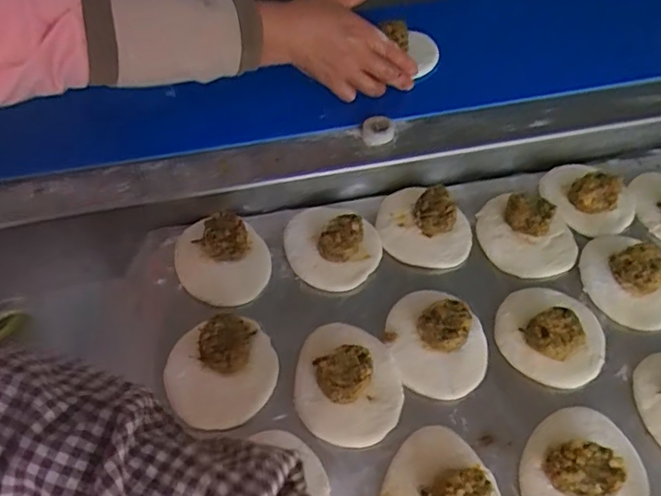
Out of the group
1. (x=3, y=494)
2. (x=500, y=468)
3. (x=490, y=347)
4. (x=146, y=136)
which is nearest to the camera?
(x=3, y=494)

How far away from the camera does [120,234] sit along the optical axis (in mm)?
515

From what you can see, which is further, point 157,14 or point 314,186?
point 314,186

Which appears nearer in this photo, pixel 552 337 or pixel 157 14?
pixel 552 337

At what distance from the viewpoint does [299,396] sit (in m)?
0.42

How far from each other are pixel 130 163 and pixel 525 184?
39.6 cm

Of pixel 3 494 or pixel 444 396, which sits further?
pixel 444 396

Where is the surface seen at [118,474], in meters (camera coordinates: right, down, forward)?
(-0.081, 0.086, 0.213)

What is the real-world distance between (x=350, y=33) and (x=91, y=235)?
319 mm

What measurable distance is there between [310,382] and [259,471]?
207 millimetres

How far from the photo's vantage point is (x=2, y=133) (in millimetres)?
542

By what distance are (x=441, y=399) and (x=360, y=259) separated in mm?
141

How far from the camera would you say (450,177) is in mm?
572

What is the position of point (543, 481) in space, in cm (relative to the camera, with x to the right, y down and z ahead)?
(14.8, 16.2, 38.8)

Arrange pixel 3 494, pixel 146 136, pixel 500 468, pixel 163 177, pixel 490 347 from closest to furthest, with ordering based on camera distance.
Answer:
pixel 3 494, pixel 500 468, pixel 490 347, pixel 163 177, pixel 146 136

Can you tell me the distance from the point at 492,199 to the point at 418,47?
0.20 meters

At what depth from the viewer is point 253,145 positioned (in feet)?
1.80

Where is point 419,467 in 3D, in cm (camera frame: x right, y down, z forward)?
(6.2, 15.2, 38.8)

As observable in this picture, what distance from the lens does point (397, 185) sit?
0.57m

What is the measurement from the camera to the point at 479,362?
447 mm

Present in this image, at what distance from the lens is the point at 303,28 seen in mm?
578

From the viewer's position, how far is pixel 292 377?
0.43 metres

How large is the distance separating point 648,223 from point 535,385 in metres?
0.22
